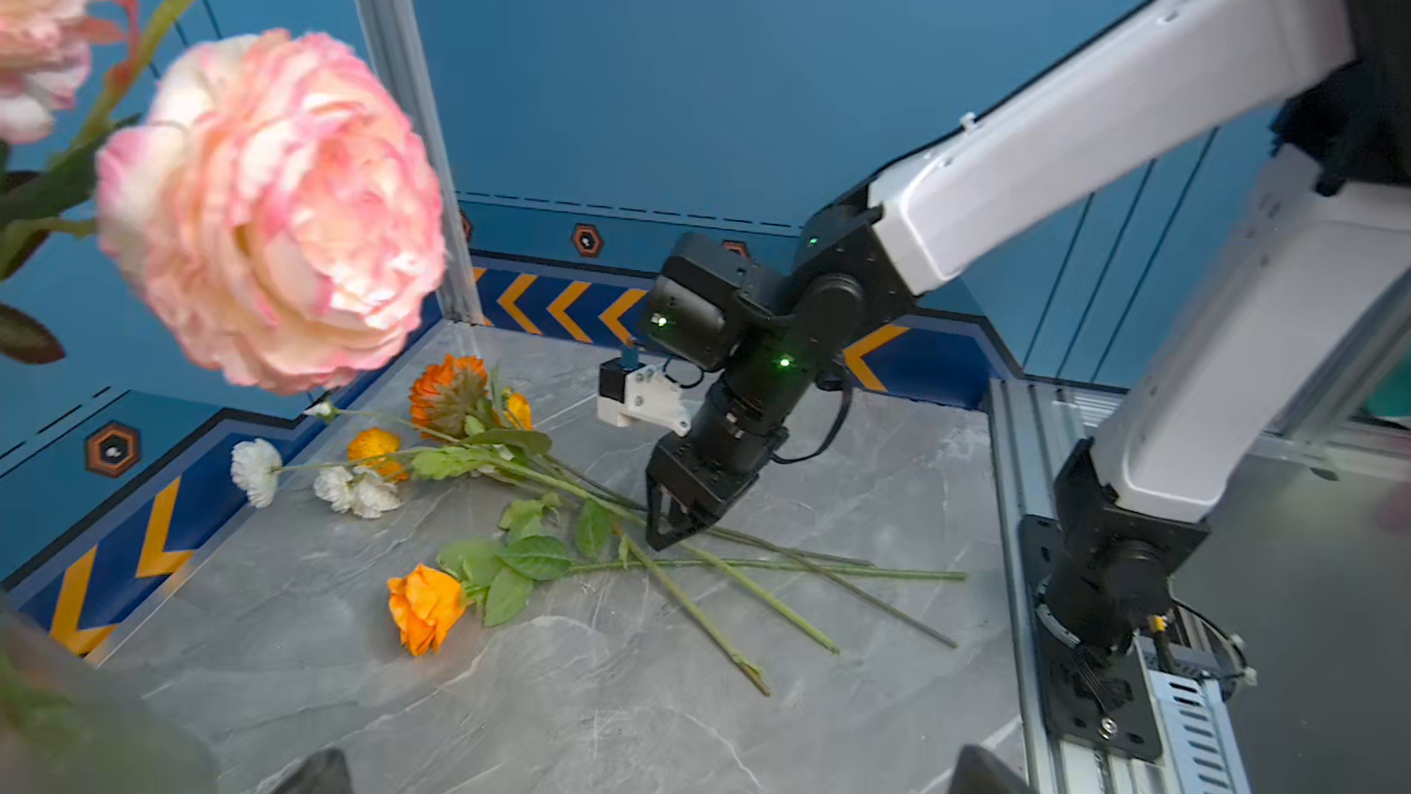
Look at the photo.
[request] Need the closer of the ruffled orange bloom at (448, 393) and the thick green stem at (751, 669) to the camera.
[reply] thick green stem
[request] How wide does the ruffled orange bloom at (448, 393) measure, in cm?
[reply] 6.5
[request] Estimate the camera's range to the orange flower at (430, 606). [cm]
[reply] 48.3
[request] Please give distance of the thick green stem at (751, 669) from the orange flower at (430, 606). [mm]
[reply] 255
